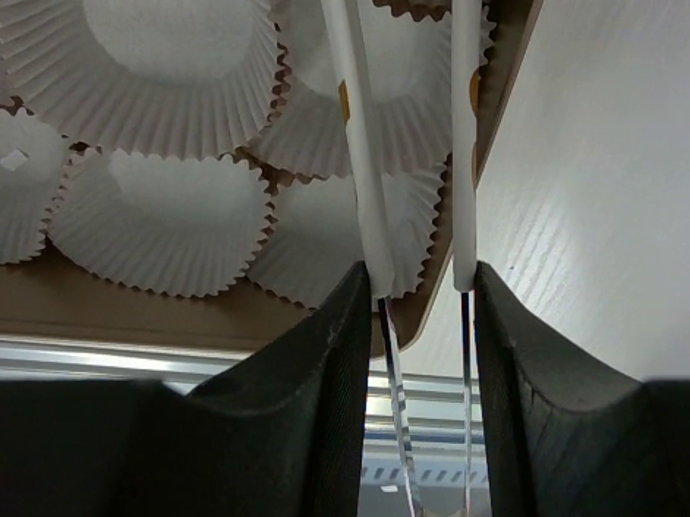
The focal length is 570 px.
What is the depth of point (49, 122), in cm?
16.0
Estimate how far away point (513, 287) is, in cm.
27.2
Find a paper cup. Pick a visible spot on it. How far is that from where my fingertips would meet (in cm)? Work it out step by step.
Where the fingertips would meet: at (422, 275), depth ≈ 14.9 cm
Paper cup: at (150, 60), depth ≈ 17.5 cm
Forward = object depth - fingertip depth = 17.5 - 14.9 = 2.6 cm
Right of the fingertips ≈ -8.4 cm
Down from the fingertips ≈ -6.2 cm
Distance = sqrt(forward^2 + right^2 + down^2) = sqrt(2.6^2 + (-8.4)^2 + (-6.2)^2) = 10.8 cm
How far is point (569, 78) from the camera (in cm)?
19.9
